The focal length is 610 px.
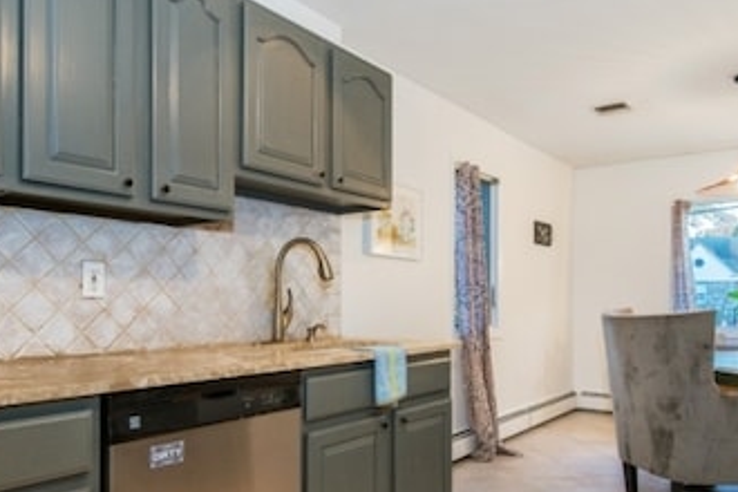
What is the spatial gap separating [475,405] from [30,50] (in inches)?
134

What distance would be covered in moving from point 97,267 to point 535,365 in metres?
4.15

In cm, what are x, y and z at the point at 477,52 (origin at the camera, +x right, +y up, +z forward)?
(59, 104, 339)

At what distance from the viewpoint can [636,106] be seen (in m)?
4.31

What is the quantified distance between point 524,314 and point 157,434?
4.16 meters

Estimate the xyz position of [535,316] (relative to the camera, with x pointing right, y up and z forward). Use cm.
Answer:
(146, -63, 534)

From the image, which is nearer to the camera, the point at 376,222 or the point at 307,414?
the point at 307,414

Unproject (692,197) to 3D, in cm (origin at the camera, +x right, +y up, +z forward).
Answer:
(292, 42, 559)

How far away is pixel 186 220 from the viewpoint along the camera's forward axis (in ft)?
6.91

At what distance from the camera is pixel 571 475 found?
375 centimetres

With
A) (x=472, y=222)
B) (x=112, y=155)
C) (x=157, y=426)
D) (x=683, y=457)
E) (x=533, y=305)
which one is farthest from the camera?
(x=533, y=305)

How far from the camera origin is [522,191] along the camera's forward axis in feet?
17.1

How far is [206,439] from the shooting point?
5.01ft

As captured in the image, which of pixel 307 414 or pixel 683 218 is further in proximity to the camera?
pixel 683 218

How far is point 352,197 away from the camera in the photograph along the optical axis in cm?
261

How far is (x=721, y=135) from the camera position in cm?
503

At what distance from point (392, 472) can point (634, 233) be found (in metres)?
4.50

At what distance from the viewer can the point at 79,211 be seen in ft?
6.30

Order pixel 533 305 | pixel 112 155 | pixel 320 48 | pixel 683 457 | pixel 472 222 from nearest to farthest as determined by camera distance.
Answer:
pixel 112 155 < pixel 320 48 < pixel 683 457 < pixel 472 222 < pixel 533 305

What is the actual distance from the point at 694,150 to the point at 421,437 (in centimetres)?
446

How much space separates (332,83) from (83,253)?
1.17m

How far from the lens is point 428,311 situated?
385 cm
